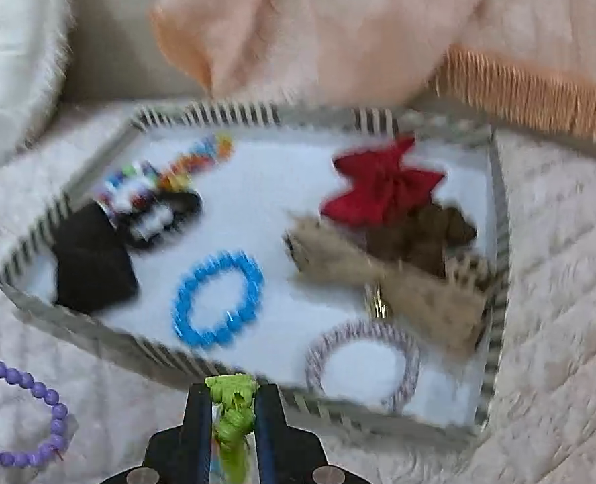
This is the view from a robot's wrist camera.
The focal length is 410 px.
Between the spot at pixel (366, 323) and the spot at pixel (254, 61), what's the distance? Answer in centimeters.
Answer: 31.3 centimeters.
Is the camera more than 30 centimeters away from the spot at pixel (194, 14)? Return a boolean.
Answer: True
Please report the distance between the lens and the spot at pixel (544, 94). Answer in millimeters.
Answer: 293 millimeters.
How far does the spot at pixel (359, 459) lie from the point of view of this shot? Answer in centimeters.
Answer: 17.4 centimeters.
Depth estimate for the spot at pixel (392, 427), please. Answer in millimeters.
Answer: 166 millimeters.
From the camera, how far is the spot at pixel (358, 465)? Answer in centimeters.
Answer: 17.2 centimeters.
